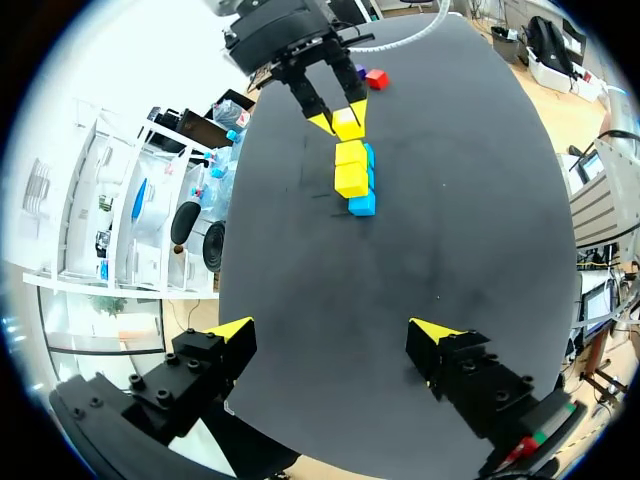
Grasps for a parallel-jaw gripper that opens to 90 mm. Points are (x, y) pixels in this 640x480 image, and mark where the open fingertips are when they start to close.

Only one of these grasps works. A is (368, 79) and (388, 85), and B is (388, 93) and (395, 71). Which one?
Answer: A

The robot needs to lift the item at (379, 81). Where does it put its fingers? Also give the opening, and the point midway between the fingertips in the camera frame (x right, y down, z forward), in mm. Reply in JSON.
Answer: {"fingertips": [[368, 92], [389, 73]], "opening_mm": 71, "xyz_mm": [97, -321, 319]}

